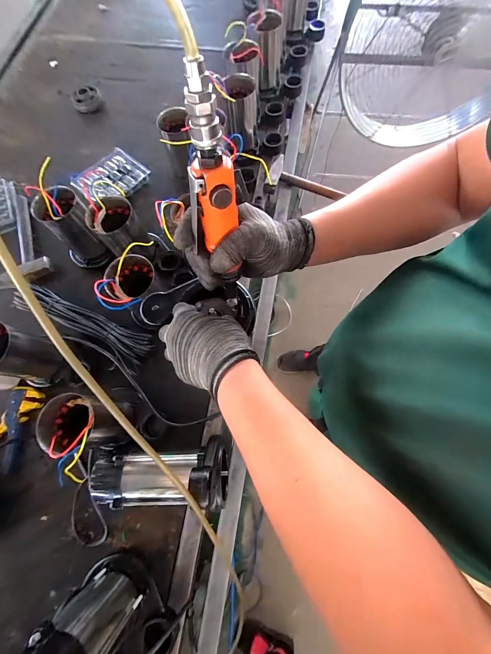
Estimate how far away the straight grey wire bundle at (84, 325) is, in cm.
61.9
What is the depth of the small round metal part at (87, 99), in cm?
89.7
